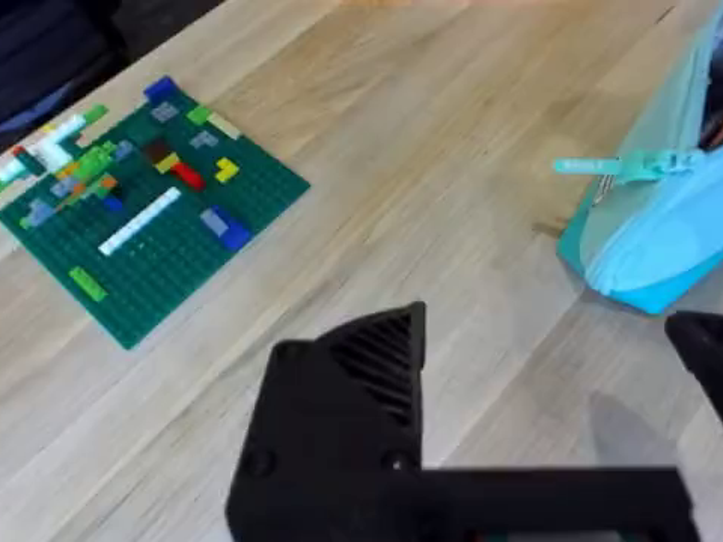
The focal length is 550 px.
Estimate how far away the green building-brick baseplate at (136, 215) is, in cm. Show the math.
Actual size ≈ 15.1 cm
Edges: (62, 282), (226, 135)
Apparent size = √((226 - 62)² + (282 - 135)²) = 220 px
Distance from the camera = focal length × actual size / apparent size = 550 × 15.1 / 220 = 37.8 cm
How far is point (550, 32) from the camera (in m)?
0.454
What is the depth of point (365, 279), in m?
0.360
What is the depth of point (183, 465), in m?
0.313
